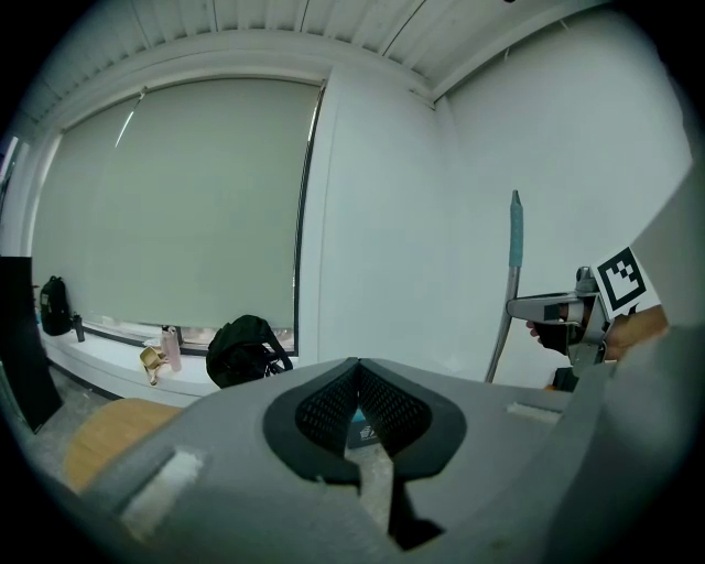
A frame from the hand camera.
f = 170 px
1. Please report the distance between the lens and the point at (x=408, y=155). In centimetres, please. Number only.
96.3
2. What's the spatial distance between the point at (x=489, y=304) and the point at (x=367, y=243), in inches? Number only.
33.6
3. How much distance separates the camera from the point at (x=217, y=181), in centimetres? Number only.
75.4
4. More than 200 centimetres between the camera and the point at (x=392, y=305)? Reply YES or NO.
NO
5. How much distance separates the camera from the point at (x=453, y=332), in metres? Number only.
1.075
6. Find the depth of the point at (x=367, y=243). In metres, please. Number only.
0.902
